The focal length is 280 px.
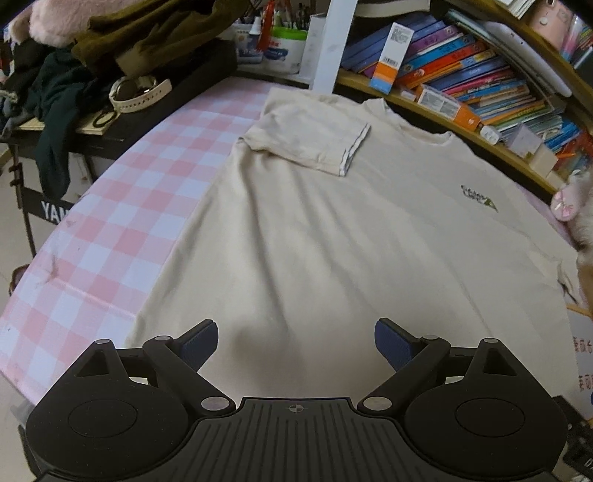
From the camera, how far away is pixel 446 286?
238mm

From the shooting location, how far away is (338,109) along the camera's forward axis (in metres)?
0.411

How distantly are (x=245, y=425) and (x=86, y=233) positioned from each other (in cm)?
23.6

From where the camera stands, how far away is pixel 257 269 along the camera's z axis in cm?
20.5

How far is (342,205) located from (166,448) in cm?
25.6

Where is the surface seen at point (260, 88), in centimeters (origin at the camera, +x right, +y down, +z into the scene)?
(-6.7, -29.7, 42.7)

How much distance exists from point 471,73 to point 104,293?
68.9 cm

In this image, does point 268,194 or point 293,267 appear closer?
point 293,267

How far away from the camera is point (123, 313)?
0.166m

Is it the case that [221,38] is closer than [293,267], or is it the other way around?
[293,267]

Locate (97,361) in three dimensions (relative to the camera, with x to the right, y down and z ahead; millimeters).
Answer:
(-70, 37, 73)

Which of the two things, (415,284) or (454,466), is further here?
(415,284)

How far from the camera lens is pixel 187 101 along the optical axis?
14.15 inches

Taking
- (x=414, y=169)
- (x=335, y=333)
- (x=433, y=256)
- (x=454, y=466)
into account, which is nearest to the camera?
(x=454, y=466)

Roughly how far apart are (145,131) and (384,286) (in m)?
0.341

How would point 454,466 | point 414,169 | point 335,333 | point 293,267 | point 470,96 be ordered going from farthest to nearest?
point 470,96, point 414,169, point 293,267, point 335,333, point 454,466

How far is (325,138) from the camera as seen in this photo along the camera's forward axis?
1.110ft

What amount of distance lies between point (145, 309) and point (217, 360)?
0.062 m

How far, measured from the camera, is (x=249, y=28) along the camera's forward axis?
481mm

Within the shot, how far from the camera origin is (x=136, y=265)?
7.48 inches

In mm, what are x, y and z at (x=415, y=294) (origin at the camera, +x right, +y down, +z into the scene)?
(102, 33, 226)

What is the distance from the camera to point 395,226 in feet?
0.885

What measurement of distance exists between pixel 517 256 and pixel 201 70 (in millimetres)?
559
